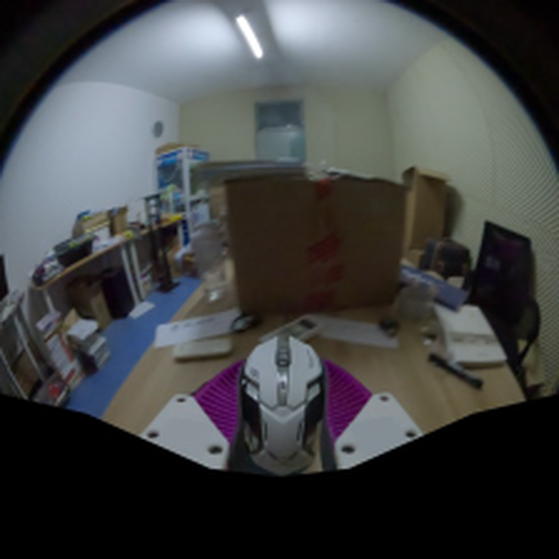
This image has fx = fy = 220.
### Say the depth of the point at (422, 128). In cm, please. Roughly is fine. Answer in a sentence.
In this image, the depth of the point at (422, 128) is roughly 174 centimetres.

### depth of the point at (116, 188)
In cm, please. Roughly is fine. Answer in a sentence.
The z-distance from the camera to the point at (116, 188) is 201 centimetres.

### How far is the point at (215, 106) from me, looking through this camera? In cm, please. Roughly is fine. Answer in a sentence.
The range from the camera to the point at (215, 106) is 298 centimetres.

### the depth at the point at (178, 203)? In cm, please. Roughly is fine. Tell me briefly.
The depth of the point at (178, 203) is 295 centimetres.

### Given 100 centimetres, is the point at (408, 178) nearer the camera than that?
no

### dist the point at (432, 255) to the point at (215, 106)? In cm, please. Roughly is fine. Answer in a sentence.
In the real scene, the point at (432, 255) and the point at (215, 106) are separated by 422 centimetres, point to point.

